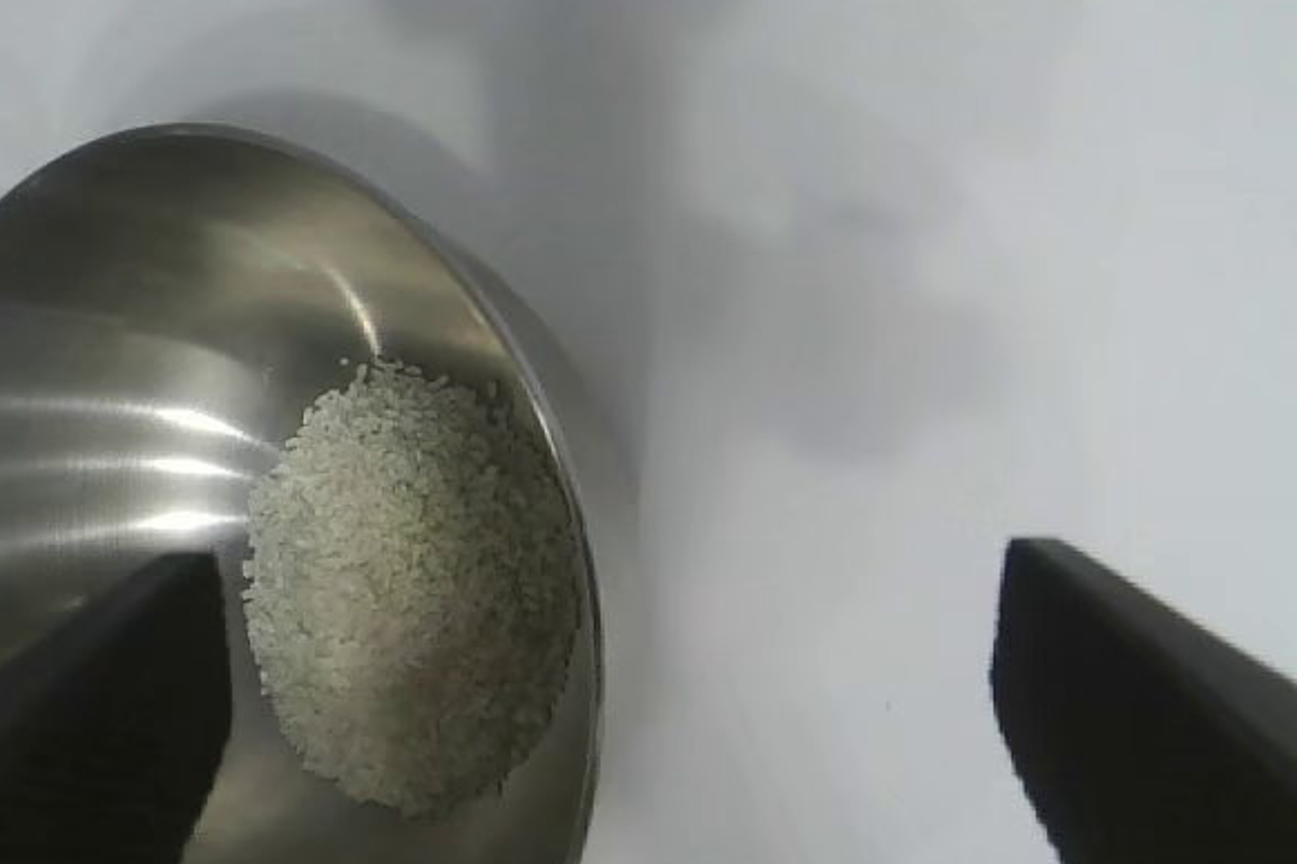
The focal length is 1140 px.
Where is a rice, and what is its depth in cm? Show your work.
Position in the image: (405, 594)
Edges: (366, 803), (451, 380)
Size in pixels = √((451 − 366)² + (803 − 380)²) = 431 px
Real size ≈ 11.2 cm
Distance from the camera = focal length × real size ÷ size in pixels = 1140 × 11.2 ÷ 431 = 29.6 cm
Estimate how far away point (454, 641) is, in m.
0.298
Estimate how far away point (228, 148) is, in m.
0.244
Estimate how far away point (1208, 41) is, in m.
0.242
